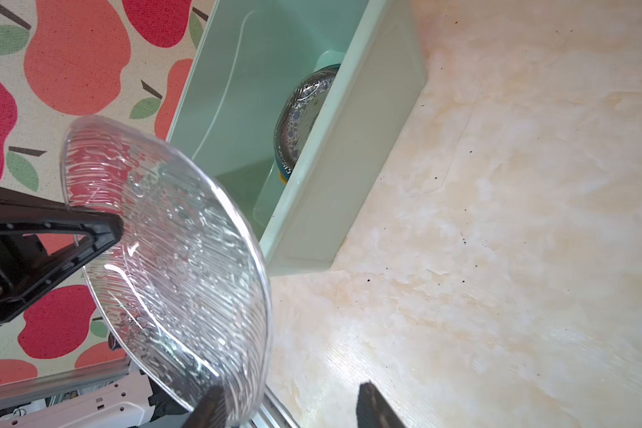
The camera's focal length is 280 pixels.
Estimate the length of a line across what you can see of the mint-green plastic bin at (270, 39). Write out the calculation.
True span ≈ 28.8 cm
Edge pixels: (194, 61), (385, 159)
Span in pixels = √((385 − 194)² + (159 − 61)²) = 215 px
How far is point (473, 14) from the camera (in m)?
0.36
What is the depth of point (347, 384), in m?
0.40
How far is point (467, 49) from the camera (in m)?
0.36
